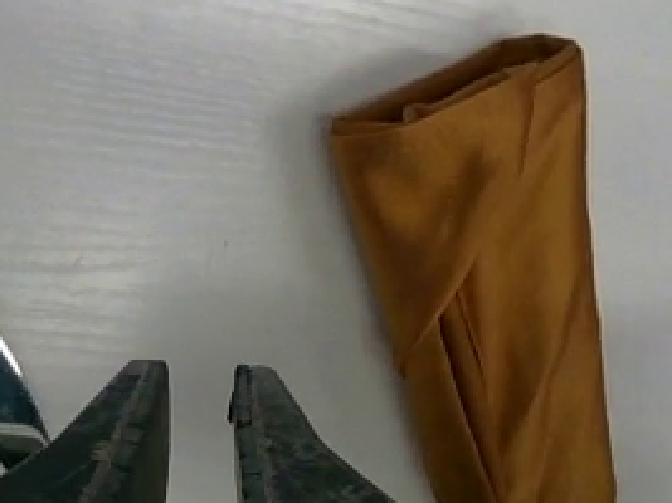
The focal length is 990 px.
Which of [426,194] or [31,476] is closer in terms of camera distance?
[31,476]

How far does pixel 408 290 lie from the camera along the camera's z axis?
0.293 m

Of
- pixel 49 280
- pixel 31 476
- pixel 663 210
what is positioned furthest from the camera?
pixel 663 210

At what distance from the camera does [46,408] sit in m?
0.262

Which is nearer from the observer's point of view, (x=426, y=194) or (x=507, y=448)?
(x=426, y=194)

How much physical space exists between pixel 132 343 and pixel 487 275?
110 millimetres

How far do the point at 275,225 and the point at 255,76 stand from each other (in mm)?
43

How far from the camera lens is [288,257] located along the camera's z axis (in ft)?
0.940

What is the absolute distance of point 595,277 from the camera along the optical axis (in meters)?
0.345

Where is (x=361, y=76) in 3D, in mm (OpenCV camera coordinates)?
(7, -49, 281)

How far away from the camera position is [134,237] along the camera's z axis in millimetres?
261

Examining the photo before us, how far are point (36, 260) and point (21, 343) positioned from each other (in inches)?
0.90

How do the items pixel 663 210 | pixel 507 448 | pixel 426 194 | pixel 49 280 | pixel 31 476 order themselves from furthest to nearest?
1. pixel 663 210
2. pixel 507 448
3. pixel 426 194
4. pixel 49 280
5. pixel 31 476

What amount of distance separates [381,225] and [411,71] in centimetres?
4.6

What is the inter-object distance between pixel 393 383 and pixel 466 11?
11.7cm

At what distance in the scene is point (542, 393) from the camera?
1.093 feet

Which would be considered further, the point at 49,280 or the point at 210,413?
the point at 210,413

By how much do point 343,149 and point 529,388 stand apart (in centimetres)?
11.0

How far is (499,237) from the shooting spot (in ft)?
1.002

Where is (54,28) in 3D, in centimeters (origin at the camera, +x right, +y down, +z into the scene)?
(-6.9, -5.4, 23.5)

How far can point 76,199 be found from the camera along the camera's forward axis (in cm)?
25.0

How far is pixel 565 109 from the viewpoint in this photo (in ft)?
1.000

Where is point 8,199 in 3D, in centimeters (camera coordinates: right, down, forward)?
(-8.2, -1.3, 24.1)
